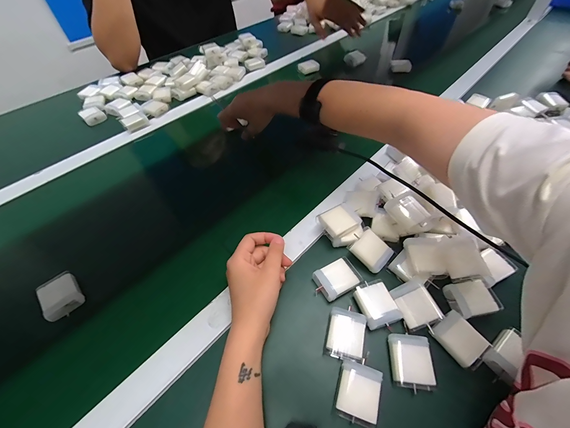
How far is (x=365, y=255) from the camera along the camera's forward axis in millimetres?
353

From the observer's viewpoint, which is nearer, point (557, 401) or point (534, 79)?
point (557, 401)

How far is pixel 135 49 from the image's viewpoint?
0.719m

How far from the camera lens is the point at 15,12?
1.092 meters

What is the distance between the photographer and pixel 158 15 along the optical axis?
83.2 cm

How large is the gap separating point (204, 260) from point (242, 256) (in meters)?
0.335

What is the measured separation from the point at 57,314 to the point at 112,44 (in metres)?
0.699

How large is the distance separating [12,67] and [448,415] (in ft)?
5.931

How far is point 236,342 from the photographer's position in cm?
25.9

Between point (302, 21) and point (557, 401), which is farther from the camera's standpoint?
point (302, 21)

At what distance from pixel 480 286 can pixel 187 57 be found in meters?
0.875

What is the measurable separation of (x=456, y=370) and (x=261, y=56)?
34.17 inches

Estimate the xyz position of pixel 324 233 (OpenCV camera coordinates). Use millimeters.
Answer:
(58, 29, 384)

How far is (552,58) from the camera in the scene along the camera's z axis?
2.497 feet

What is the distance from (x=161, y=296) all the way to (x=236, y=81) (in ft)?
1.837

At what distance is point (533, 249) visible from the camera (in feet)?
0.680

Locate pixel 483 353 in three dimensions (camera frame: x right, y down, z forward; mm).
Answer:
(221, 155, 291)

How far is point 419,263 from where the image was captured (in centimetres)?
33.2

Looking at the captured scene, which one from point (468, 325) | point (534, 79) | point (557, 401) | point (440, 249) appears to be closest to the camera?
point (557, 401)

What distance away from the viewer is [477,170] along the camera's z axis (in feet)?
0.721

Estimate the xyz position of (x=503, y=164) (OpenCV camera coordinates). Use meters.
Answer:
(0.172, -0.039, 0.206)

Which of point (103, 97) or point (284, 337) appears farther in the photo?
point (103, 97)

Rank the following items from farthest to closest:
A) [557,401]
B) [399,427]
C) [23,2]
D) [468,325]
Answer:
1. [23,2]
2. [468,325]
3. [399,427]
4. [557,401]
